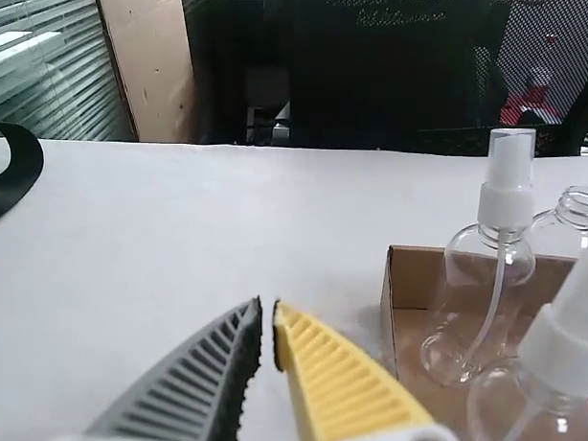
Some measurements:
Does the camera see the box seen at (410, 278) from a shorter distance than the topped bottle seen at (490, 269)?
No
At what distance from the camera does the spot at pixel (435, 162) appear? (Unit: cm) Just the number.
48.9
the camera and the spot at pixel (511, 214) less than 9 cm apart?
No
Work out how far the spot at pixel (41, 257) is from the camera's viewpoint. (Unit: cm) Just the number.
35.1
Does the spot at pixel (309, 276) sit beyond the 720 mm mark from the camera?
No
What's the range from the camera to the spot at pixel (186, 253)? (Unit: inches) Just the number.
14.2
